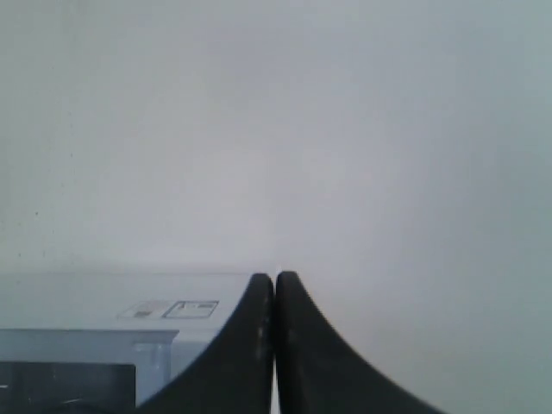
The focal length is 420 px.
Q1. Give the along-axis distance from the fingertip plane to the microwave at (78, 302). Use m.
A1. 0.312

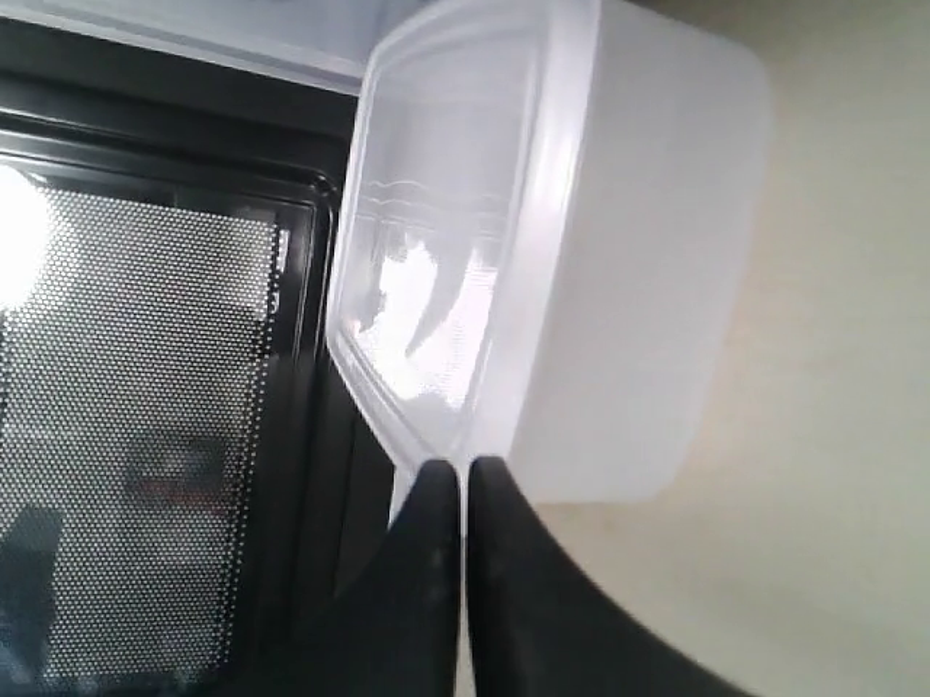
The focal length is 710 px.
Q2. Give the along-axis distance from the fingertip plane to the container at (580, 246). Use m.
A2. 0.045

